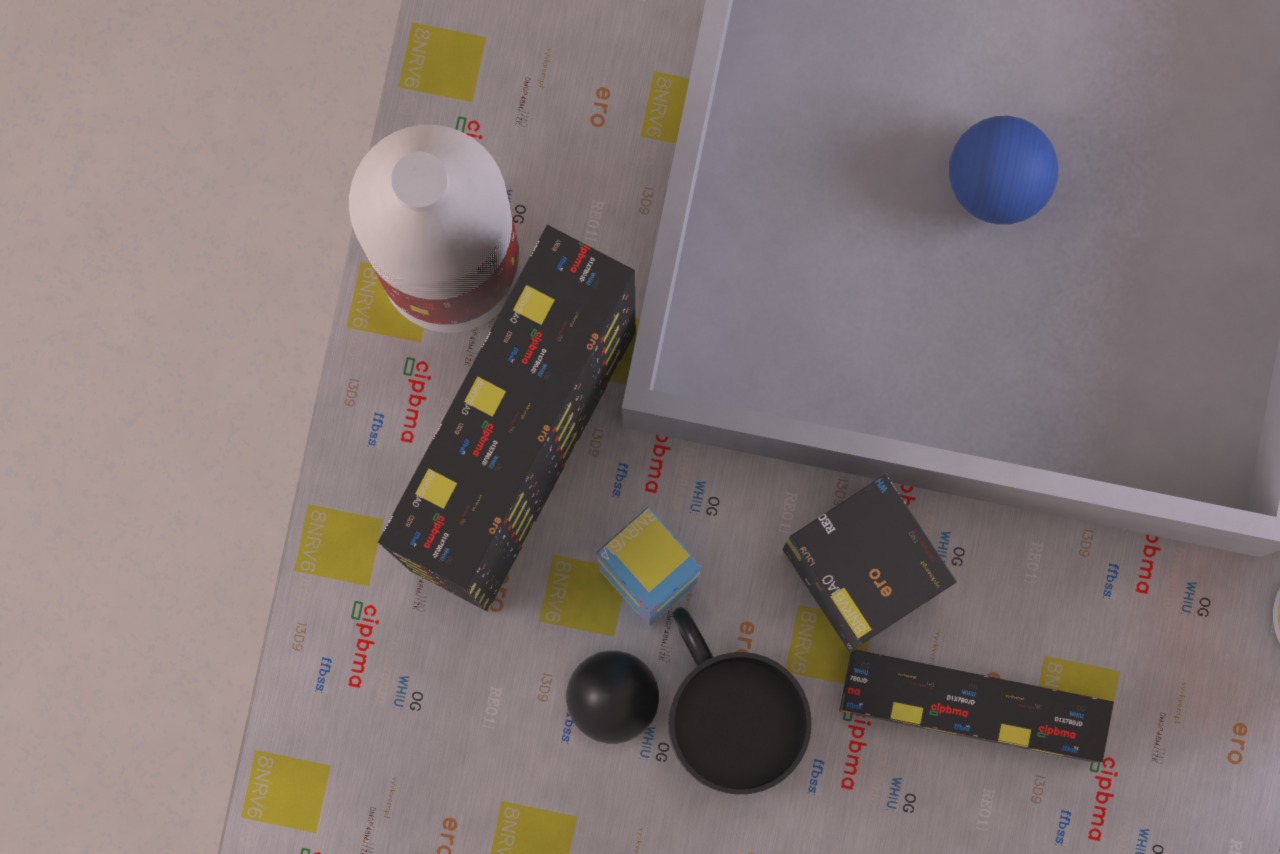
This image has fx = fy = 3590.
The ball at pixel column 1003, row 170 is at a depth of 2.2 metres.
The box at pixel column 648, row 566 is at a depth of 2.0 metres.
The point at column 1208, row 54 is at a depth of 2.2 metres.
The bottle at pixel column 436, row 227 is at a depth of 2.0 metres.
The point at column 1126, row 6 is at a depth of 2.2 metres.
